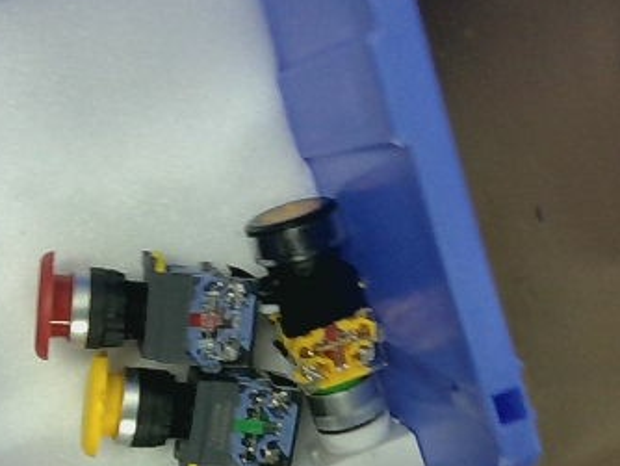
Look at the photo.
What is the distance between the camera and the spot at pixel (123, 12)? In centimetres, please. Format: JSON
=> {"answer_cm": 32.5}
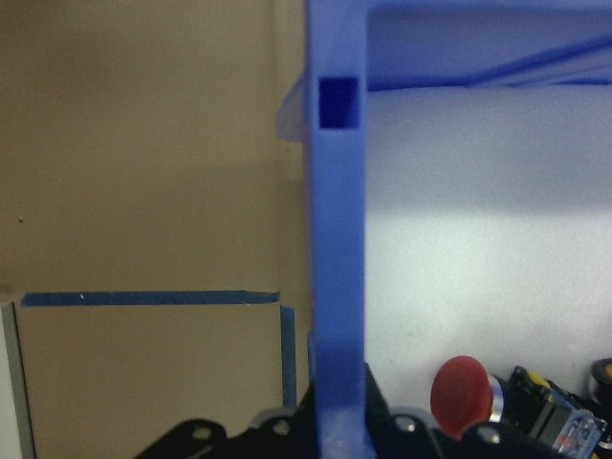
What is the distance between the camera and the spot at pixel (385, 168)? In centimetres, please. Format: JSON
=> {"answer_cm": 20.7}
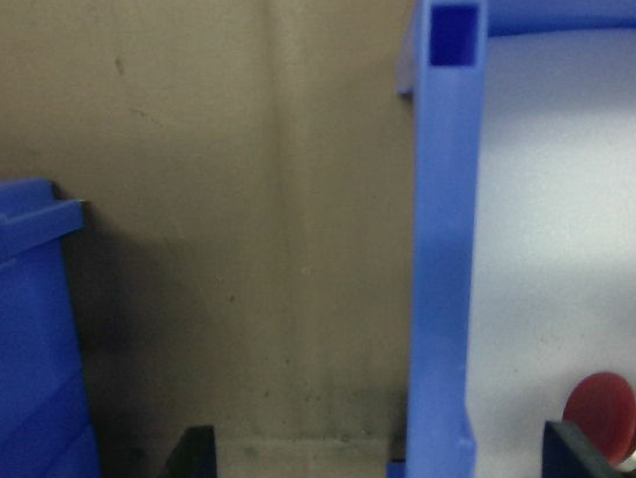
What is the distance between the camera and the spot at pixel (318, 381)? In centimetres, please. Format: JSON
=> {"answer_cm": 26.2}
